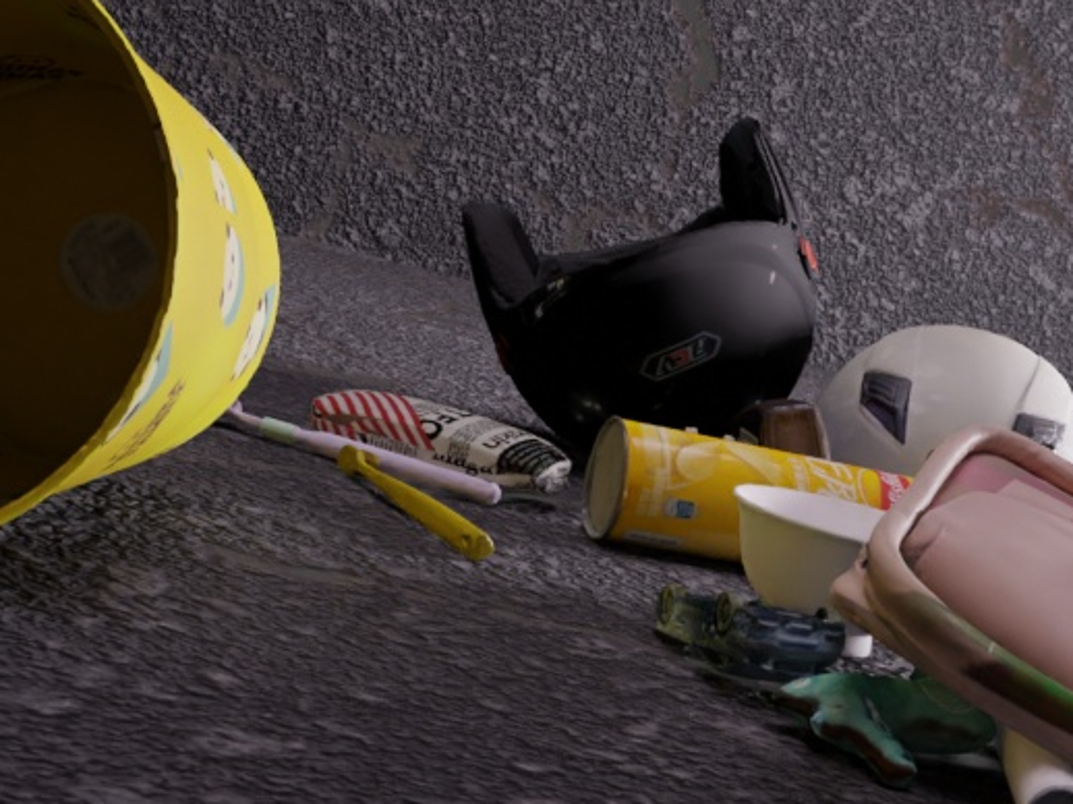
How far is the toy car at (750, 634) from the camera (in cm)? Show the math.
Edges: (654, 619), (843, 659)
True size parallel to the image plane ≈ 8.4 cm
Apparent size = sqrt((843 - 654)^2 + (659 - 619)^2) = 193 px
Focal length ≈ 1900 px
Distance from the camera = focal length * true size / apparent size = 1900 * 8.4 / 193 = 82.7 cm
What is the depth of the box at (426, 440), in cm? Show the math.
Edges: (314, 398), (569, 476)
True size parallel to the image plane ≈ 15.6 cm
Apparent size = sqrt((569 - 314)^2 + (476 - 398)^2) = 267 px
Distance from the camera = focal length * true size / apparent size = 1900 * 15.6 / 267 = 111.0 cm
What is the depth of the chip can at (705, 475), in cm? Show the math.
Edges: (589, 454), (885, 511)
True size parallel to the image plane ≈ 17.2 cm
Apparent size = sqrt((885 - 589)^2 + (511 - 454)^2) = 301 px
Distance from the camera = focal length * true size / apparent size = 1900 * 17.2 / 301 = 108.6 cm
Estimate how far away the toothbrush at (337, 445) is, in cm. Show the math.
Edges: (222, 415), (502, 496)
True size parallel to the image plane ≈ 16.6 cm
Apparent size = sqrt((502 - 222)^2 + (496 - 415)^2) = 291 px
Distance from the camera = focal length * true size / apparent size = 1900 * 16.6 / 291 = 108.4 cm
